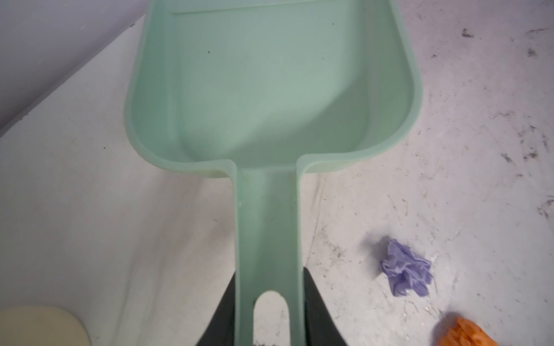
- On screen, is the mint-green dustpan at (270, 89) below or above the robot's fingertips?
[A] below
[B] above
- B
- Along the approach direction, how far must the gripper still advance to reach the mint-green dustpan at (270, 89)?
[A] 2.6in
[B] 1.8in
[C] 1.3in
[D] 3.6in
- D
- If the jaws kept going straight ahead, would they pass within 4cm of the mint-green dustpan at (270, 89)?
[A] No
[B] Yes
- A
